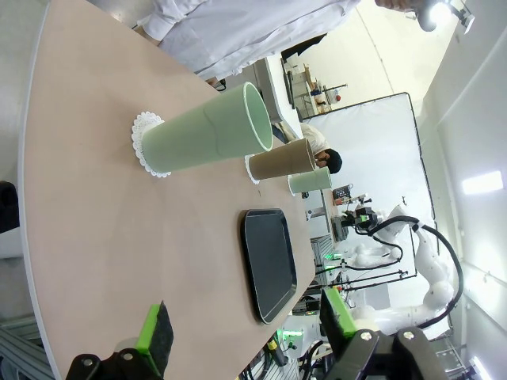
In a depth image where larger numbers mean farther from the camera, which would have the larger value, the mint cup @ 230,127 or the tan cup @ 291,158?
the tan cup

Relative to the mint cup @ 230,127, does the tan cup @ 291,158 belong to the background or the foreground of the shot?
the background

